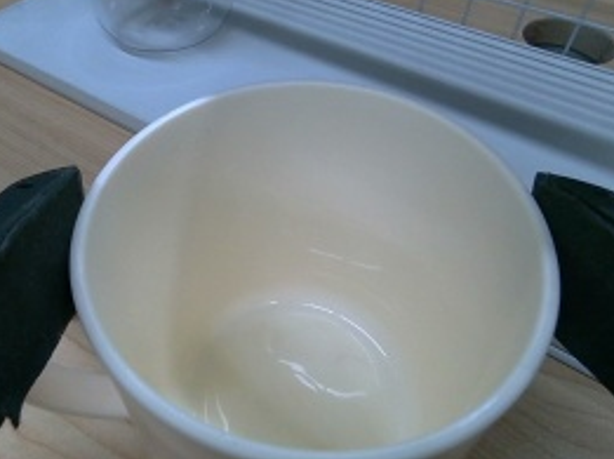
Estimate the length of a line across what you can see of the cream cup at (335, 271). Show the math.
Physical size ≈ 7.7 cm
Edges: (71, 271), (556, 271)
Size in the image = 556 − 71 = 485 px
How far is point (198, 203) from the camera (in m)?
0.123
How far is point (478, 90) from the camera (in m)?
0.231
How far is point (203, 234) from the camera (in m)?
0.129
